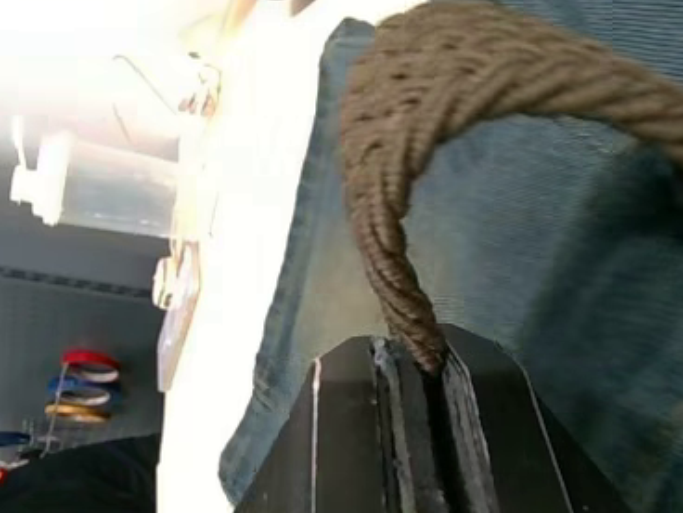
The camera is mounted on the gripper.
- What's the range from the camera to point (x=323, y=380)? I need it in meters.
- Approximately 0.074 m
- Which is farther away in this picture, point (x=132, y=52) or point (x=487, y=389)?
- Point (x=132, y=52)
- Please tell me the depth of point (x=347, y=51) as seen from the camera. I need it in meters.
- Approximately 0.344 m
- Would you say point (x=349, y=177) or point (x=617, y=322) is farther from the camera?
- Point (x=617, y=322)
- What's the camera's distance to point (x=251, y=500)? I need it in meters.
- Approximately 0.065 m
